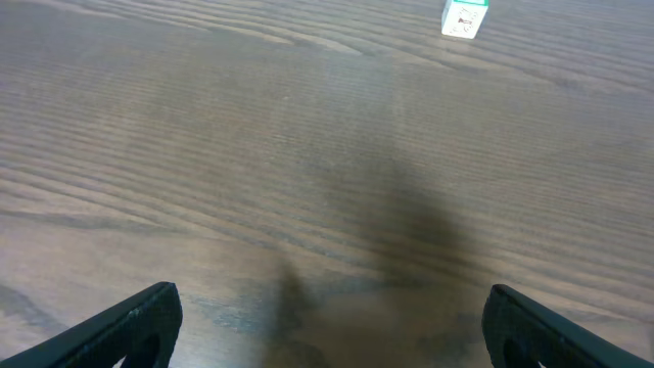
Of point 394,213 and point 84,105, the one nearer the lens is point 394,213.
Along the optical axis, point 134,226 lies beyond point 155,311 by 0.113 m.
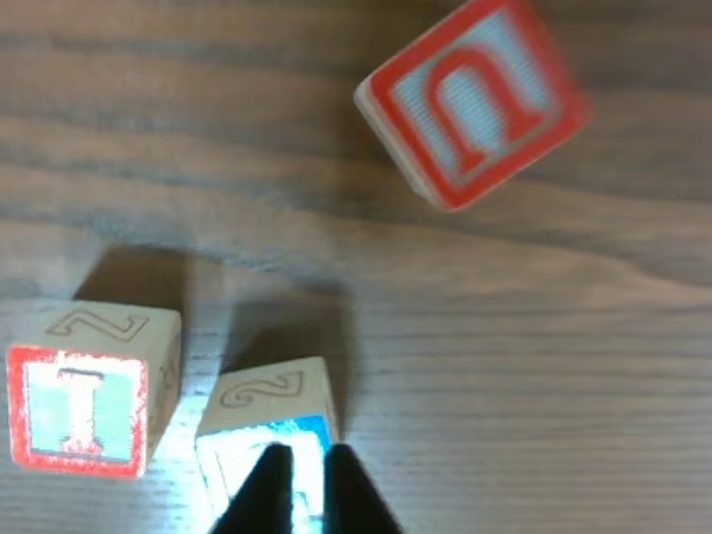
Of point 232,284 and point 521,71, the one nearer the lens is point 521,71.
